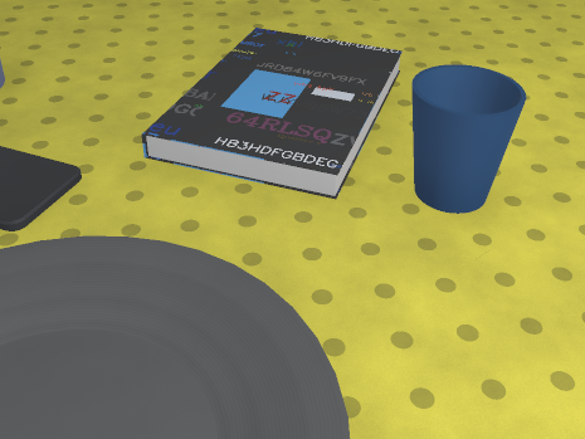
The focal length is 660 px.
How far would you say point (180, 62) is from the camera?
0.614 metres

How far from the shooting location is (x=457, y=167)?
1.348ft

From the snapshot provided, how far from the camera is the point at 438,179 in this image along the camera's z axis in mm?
423

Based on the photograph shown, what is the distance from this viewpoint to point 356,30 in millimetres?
682

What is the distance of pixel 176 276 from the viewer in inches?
14.49

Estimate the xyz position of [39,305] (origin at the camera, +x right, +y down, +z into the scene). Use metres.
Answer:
(-0.132, 0.044, 0.360)

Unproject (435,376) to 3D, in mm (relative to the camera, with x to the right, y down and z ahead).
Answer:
(72, 78, 336)

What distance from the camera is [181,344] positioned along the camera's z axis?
1.125 ft

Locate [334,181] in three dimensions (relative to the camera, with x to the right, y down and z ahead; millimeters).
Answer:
(28, -26, 444)

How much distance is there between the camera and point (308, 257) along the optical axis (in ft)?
1.325

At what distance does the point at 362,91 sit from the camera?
0.530 metres

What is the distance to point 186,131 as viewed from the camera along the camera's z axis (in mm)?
477
